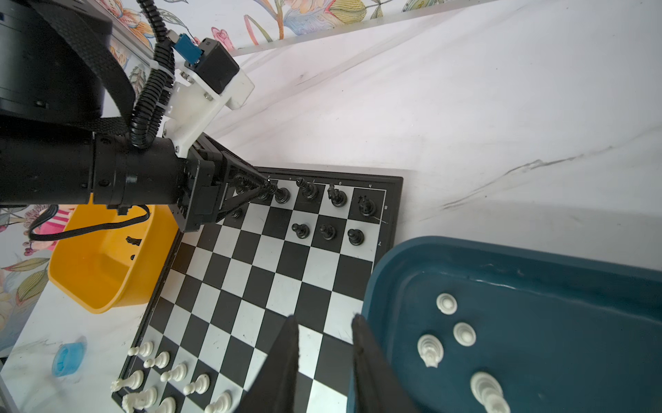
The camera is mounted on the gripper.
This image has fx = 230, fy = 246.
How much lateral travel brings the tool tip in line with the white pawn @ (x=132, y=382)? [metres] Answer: 0.229 metres to the left.
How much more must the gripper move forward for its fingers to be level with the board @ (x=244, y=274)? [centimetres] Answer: Something like 15.0 centimetres.
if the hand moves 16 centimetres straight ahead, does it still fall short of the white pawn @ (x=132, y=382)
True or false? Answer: False.
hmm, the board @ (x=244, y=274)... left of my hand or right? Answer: Left, judging by the image.
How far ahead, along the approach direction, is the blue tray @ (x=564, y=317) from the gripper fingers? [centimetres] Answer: Approximately 5.3 centimetres.
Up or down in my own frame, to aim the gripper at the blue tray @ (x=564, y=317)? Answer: Move down.
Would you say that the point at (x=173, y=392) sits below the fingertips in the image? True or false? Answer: True.
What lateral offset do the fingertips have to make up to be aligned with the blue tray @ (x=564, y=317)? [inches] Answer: Around 7.2 inches to the right.
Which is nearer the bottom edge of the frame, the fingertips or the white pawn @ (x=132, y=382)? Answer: The white pawn @ (x=132, y=382) is nearer the bottom of the frame than the fingertips.
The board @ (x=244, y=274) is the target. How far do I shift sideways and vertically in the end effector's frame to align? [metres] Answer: It's 0.091 metres to the left and 0.119 metres down in the gripper's frame.
